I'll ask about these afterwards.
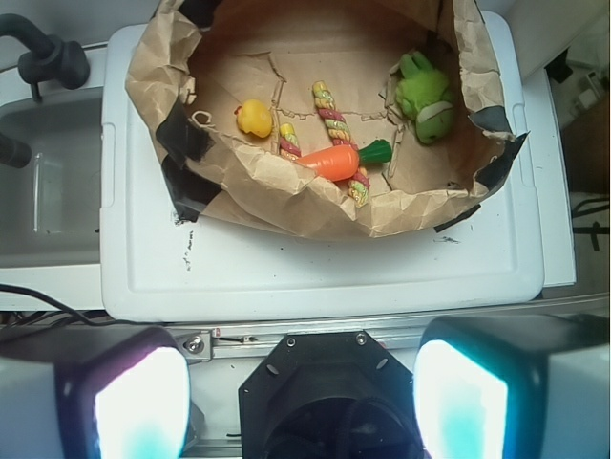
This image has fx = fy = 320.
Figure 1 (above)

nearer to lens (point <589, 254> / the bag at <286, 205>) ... the bag at <286, 205>
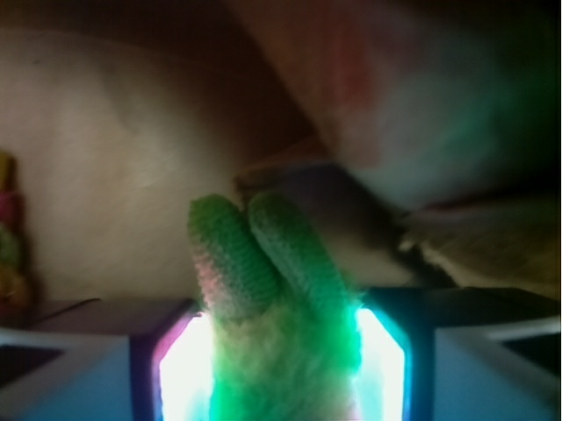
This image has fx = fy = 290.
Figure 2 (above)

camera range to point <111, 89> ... 7.2 cm
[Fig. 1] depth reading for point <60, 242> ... 31.1 cm
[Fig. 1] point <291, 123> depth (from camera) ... 30.1 cm
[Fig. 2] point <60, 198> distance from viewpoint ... 7.0 cm
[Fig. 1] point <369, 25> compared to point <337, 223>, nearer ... point <337, 223>
